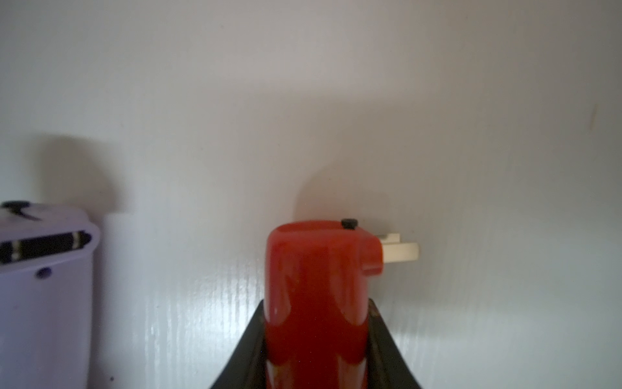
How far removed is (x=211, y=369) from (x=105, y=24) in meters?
0.14

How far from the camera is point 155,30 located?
0.09 metres

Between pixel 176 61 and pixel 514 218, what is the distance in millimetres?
155

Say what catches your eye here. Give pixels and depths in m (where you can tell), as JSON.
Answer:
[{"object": "pale plug prongs", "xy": [400, 250]}, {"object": "red flashlight", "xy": [316, 269], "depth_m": 0.067}]

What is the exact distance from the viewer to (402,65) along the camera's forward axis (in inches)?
3.53

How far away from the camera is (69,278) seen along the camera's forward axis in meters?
0.08

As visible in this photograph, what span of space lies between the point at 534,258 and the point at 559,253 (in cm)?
1.1

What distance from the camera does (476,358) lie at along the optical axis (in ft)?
0.34

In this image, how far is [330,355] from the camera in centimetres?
6.7

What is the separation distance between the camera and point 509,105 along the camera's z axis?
0.301ft

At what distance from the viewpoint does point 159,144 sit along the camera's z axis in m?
0.09

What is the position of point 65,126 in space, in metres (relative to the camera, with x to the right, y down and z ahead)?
(-0.101, -0.024, 0.087)

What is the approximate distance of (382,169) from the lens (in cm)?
9.4

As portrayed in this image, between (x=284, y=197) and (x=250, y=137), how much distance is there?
0.089ft

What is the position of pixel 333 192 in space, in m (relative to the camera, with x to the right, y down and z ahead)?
(0.008, 0.001, 0.095)
